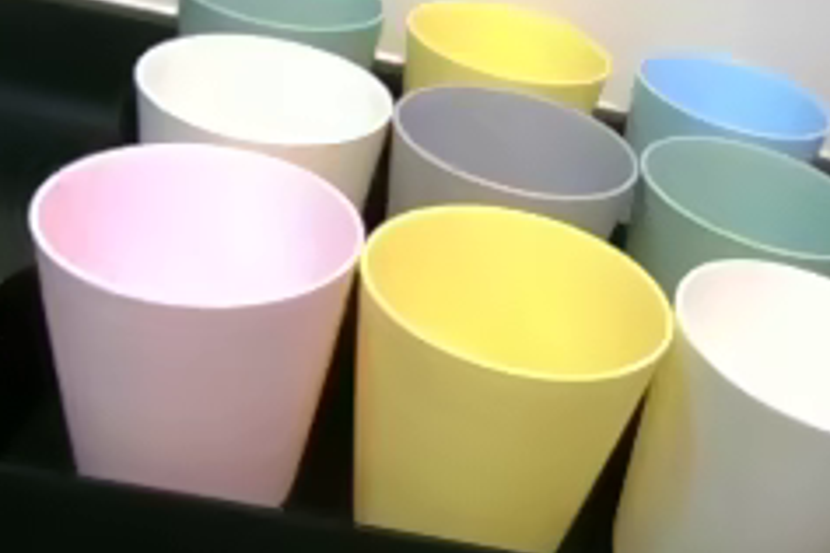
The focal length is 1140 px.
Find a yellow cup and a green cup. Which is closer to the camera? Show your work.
Yellow cup: pixel (513, 313), depth ≈ 33.9 cm
Green cup: pixel (737, 201), depth ≈ 41.9 cm
Compare the depths: 33.9 < 41.9
Answer: yellow cup
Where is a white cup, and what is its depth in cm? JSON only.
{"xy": [761, 418], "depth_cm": 27.5}
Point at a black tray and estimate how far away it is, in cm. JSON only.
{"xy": [54, 530], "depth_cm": 27.6}
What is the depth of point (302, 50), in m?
0.38
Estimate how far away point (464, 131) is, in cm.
40.3
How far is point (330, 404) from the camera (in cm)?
35.6
